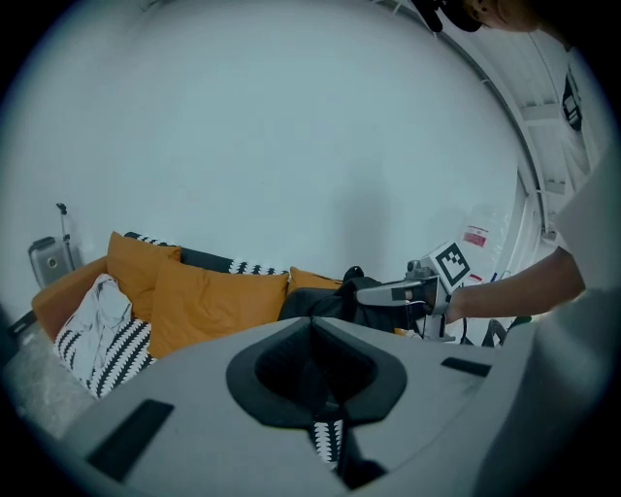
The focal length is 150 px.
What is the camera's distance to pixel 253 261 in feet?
2.349

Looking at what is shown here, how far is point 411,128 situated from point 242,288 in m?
1.188

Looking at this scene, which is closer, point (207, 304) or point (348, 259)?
point (207, 304)

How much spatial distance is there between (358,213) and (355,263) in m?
0.277

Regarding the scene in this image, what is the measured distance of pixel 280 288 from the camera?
0.576 meters

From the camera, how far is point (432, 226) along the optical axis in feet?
2.598

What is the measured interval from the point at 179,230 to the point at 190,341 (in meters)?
0.554

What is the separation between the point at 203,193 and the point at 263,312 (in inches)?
24.44

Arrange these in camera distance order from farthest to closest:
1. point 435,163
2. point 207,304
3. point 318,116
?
point 435,163 → point 318,116 → point 207,304

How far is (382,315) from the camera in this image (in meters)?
0.218

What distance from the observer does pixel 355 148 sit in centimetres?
62.0

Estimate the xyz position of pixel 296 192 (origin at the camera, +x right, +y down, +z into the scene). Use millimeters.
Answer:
(-71, -252, 659)

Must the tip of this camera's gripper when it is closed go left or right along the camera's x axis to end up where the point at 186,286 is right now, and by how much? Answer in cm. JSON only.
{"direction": "left", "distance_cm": 50.8}

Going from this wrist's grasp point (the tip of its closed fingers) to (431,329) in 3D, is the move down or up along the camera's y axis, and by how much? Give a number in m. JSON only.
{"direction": "down", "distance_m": 0.079}

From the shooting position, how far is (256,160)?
59.3 centimetres

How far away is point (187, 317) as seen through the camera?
0.424m

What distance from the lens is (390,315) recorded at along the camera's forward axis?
21.7cm

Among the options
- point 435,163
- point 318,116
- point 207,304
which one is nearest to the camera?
point 207,304

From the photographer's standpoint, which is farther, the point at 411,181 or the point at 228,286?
the point at 411,181

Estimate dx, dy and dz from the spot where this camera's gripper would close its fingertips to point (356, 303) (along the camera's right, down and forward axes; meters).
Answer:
(0.065, 0.040, 0.116)

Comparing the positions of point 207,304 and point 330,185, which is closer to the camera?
point 207,304

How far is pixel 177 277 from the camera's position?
47.0 centimetres

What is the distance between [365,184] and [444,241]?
74.4 centimetres

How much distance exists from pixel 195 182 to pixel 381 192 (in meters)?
0.942

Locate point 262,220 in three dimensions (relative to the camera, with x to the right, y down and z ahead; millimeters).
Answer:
(-236, -124, 678)

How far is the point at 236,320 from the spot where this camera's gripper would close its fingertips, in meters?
0.520

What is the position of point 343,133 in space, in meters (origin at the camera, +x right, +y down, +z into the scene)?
(0.150, -0.543, 0.594)
